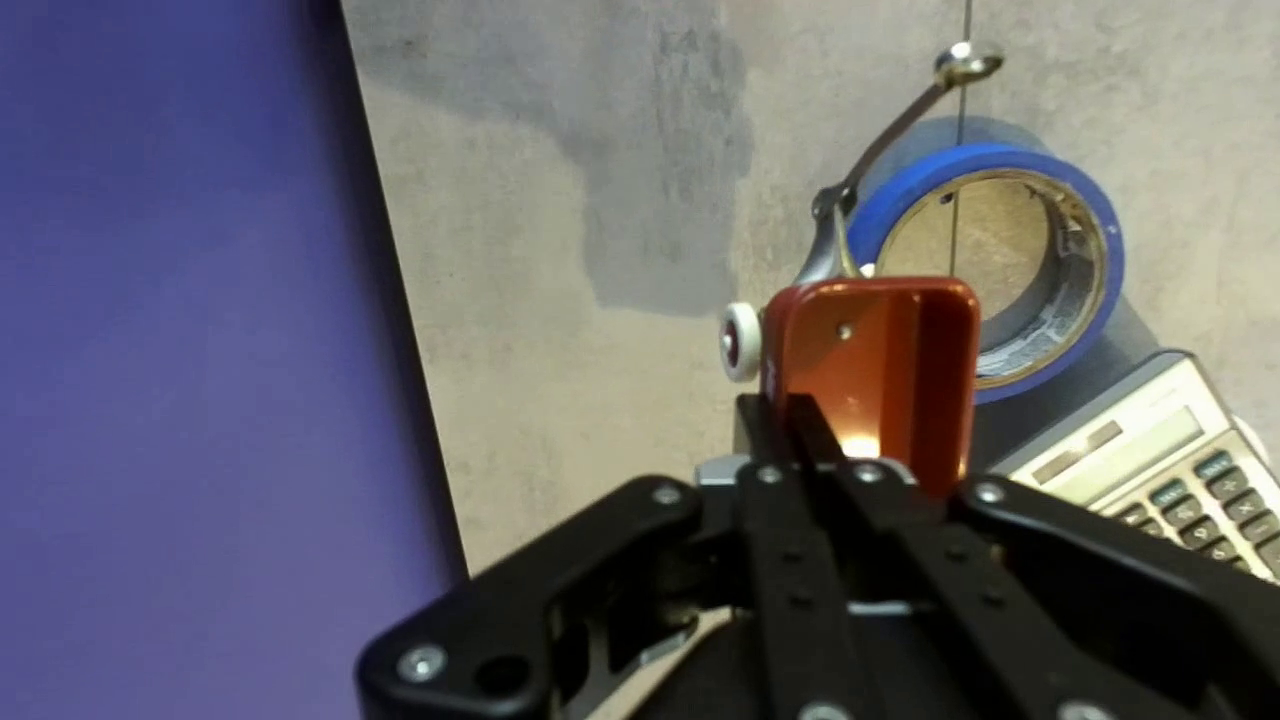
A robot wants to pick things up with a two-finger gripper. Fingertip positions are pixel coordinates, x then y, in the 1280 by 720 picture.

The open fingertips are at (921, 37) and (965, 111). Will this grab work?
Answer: Yes

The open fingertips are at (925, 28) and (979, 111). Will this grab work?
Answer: Yes

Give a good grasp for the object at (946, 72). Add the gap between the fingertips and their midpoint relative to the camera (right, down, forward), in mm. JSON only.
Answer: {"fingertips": [[928, 25], [979, 111]], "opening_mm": 36, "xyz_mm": [109, -104, 259]}

